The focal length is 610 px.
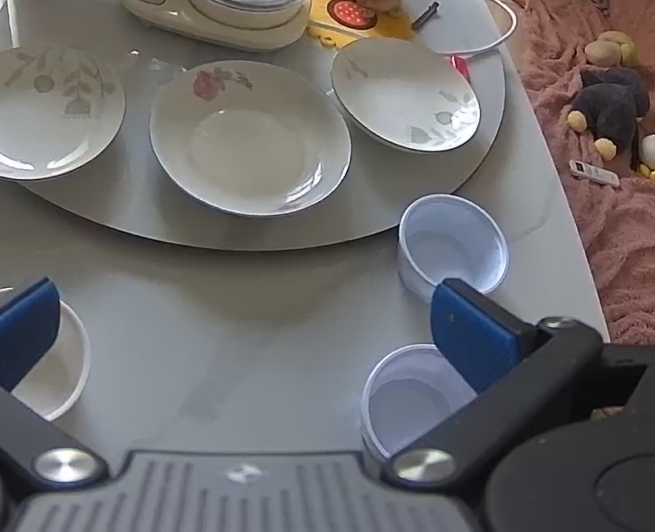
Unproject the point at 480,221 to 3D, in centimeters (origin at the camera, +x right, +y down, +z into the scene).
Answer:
(16.1, -4.3, 63.6)

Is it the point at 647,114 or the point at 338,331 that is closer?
the point at 338,331

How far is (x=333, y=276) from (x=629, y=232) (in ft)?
3.123

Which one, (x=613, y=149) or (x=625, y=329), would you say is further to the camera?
(x=613, y=149)

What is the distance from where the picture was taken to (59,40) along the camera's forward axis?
2.074ft

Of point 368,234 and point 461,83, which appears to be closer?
point 368,234

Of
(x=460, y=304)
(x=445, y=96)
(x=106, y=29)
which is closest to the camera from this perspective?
(x=460, y=304)

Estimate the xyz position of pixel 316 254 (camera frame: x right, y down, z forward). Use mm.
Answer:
(-11, -11, 598)

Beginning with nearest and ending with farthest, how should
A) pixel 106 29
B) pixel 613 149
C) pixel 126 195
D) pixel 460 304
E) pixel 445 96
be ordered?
1. pixel 460 304
2. pixel 126 195
3. pixel 106 29
4. pixel 445 96
5. pixel 613 149

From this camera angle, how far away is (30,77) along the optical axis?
58.0 cm

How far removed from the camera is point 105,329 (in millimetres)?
502

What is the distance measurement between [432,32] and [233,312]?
51.8 centimetres

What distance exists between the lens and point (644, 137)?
147.4 centimetres

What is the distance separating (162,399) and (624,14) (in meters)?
1.910

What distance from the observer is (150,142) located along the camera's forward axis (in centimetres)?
55.4

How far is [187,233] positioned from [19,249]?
0.519ft

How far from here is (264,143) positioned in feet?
2.023

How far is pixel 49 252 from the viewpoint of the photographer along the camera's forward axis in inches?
20.58

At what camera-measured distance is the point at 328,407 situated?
525mm

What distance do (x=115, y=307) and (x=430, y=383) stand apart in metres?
0.290

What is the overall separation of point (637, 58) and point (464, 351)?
1.797m

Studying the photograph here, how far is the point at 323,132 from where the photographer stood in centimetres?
62.6

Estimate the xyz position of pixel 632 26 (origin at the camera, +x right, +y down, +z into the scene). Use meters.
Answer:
(1.014, -0.714, 1.708)
